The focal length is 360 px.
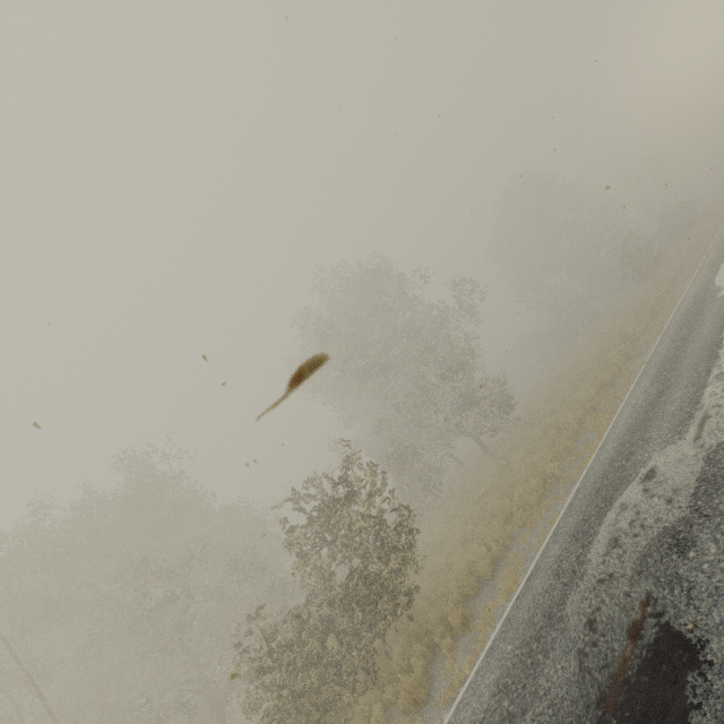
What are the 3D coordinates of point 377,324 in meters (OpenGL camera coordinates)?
(1.06, 2.63, -25.12)

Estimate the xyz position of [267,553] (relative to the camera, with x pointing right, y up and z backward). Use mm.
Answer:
(-7196, -14608, -27578)

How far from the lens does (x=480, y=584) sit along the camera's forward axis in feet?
34.0

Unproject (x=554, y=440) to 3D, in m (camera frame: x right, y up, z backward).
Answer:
(8.03, -3.27, -15.08)

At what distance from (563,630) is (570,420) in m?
10.6

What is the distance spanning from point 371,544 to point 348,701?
13.2ft

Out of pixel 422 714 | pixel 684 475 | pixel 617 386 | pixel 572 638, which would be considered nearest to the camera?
pixel 572 638

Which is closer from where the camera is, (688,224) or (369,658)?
(369,658)

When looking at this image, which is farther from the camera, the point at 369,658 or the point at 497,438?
the point at 497,438

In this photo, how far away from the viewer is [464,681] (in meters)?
7.21

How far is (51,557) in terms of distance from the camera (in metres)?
16.3

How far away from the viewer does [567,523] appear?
8.51 meters

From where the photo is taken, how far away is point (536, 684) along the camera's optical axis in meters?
5.22

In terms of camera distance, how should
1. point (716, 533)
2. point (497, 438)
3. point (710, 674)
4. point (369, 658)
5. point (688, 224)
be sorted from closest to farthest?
point (710, 674) < point (716, 533) < point (369, 658) < point (497, 438) < point (688, 224)

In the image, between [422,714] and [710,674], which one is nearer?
[710,674]

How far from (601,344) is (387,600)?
22.0 meters

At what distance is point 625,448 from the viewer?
9.02 m

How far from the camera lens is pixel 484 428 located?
22953 millimetres
